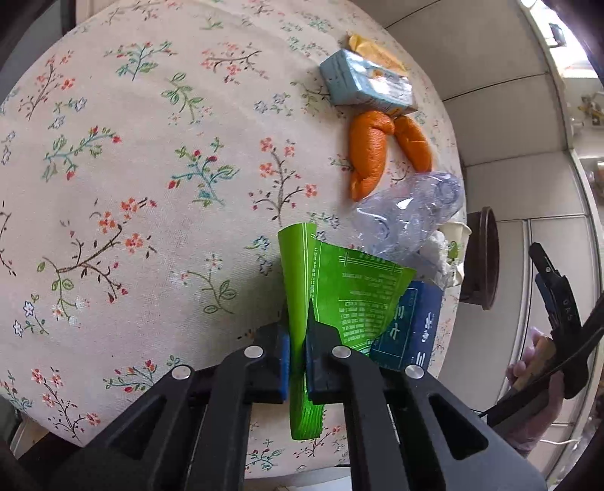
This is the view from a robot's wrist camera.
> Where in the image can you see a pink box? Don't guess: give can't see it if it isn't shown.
can't see it
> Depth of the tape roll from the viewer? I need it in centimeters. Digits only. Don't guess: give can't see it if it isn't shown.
can't see it
> What's the camera's distance to the dark blue box? I need it in centimeters. Digits only. Don't guess: give can't see it if it isn't shown.
16.9
> Point to the flowered table, then give the depth in centimeters. Don't guess: give can't see it if it isn't shown.
(151,189), 10.6 cm
